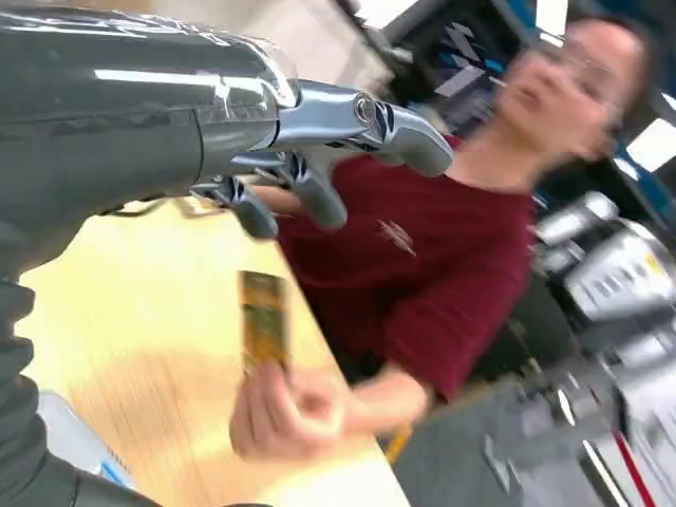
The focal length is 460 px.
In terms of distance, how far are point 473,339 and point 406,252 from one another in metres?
0.145

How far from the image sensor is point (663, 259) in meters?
1.776

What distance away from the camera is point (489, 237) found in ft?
1.983

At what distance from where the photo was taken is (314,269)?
683 millimetres

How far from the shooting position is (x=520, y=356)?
84.1 centimetres

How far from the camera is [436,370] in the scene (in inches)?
20.73

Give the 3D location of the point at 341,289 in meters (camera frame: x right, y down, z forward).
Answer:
(0.005, 0.053, 0.668)

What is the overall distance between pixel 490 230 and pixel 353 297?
0.210m

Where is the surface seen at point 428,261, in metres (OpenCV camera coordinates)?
(0.121, 0.011, 0.618)

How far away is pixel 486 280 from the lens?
1.920 feet

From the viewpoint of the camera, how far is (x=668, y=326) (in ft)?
5.793

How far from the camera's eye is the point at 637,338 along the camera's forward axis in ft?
5.886

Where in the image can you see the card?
[265, 316]
